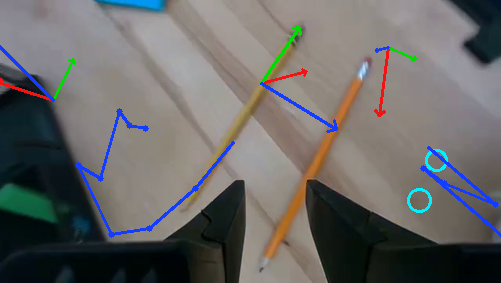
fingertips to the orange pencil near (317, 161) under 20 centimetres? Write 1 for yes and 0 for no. 1
